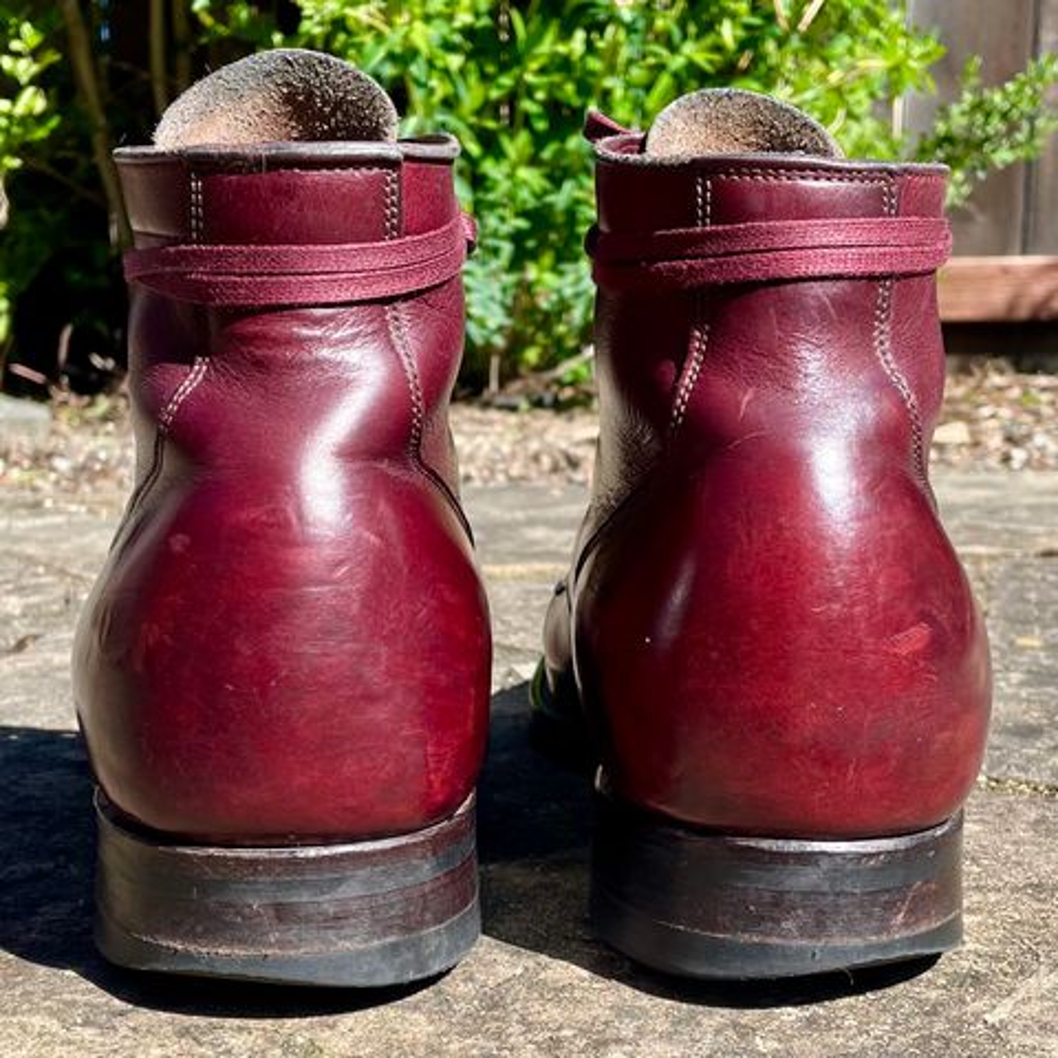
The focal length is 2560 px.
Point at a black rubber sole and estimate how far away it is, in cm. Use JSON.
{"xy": [289, 907], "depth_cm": 47.6}
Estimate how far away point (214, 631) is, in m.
0.476
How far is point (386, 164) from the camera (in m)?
0.488
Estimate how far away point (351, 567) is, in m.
0.481
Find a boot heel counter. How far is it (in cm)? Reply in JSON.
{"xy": [783, 660], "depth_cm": 48.5}
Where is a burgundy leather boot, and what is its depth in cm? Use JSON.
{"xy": [287, 547], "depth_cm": 47.9}
